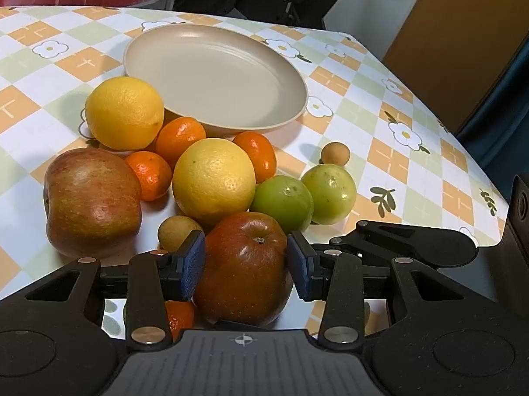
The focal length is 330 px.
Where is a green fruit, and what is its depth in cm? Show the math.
Location: (284, 198)
Edge pixels: (258, 184), (311, 218)
Size in pixels = √((311 - 258)² + (218 - 184)²) = 63 px
Physical size ≈ 4.3 cm
Distance = focal length × physical size / size in pixels = 330 × 4.3 / 63 = 22.5 cm
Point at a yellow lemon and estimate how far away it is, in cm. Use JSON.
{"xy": [123, 109], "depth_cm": 21.5}
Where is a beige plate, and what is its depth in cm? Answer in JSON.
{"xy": [218, 76], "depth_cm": 35.5}
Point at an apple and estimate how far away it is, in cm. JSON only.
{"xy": [245, 283], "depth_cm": 13.6}
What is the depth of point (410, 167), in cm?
36.2
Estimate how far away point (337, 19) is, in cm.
138.1
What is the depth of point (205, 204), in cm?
19.4
